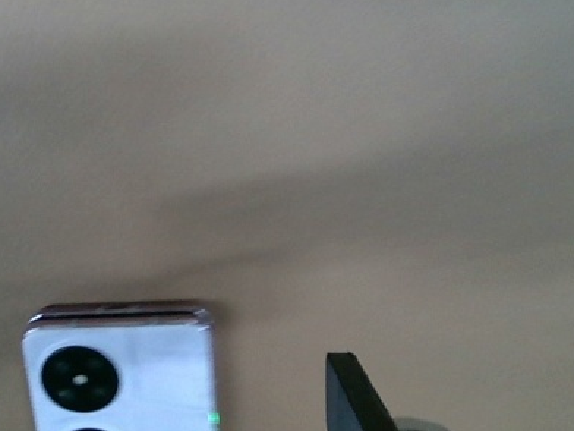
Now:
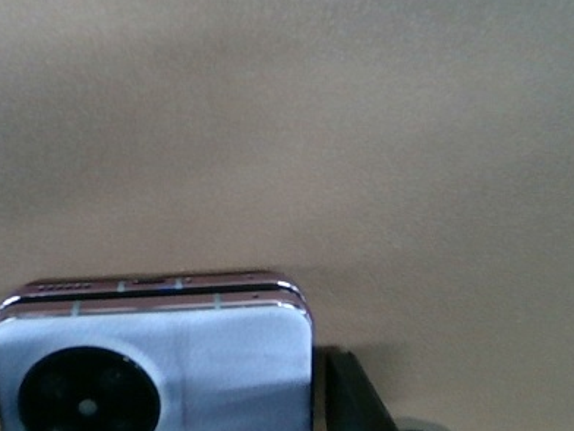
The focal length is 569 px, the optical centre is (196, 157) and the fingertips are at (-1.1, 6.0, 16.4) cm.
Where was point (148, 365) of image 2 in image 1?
[113, 356]
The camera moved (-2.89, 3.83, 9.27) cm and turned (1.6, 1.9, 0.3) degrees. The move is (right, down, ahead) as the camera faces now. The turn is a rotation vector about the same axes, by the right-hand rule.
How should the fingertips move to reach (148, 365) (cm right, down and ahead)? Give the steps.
In image 1: (113, 356)
Lens distortion: small
With the camera's turn undone = (113, 356) rotated by (-1.6, -1.9, -0.3) degrees = (94, 376)
Parallax in x = 94 − 148 = -54 px
Pixels from centre = 94 − 196 = -102 px
Depth = (focal length × move right − pixels from centre × move ahead) / parallax = (569 × (-2.89) − (-102) × 9.27) / (-54) = (-1644.41 − (-945.54)) / (-54) = -698.87 / (-54) = 12.9 cm
Right of the camera = (x − centre x) × depth / focal length = (148 − 196) × 12.9 / 569 = -1.1 cm
Down from the camera = (y − centre y) × depth / focal length = (365 − 157) × 12.9 / 569 = 4.7 cm
From the fingertips = (right, down, depth) − fingertips = (-1.1, 4.7, 12.9) − (-1.1, 6.0, 16.4) = (0.0, -1.3, -3.5) cm
Would the fingertips close on that exact spot? maybe
